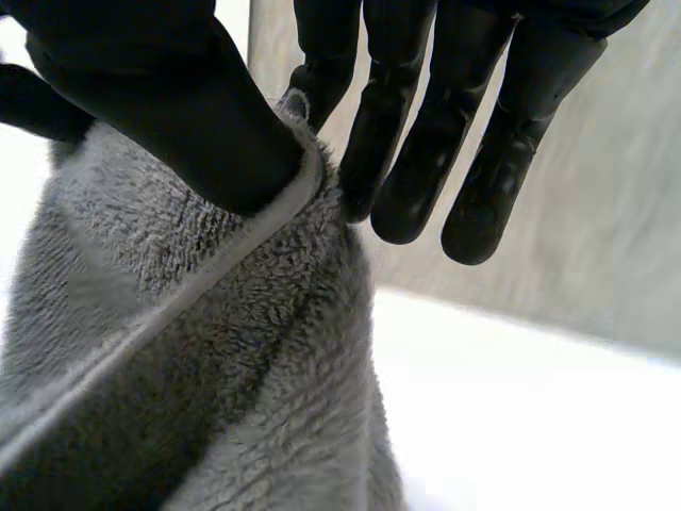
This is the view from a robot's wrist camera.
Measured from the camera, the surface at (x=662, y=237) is 20.0 inches away.
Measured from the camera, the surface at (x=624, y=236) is 20.9 inches away.
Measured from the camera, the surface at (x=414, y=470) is 11.7 inches away.
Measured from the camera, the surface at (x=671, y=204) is 19.6 inches away.
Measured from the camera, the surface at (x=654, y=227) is 20.1 inches away.
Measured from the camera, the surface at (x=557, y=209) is 22.4 inches away.
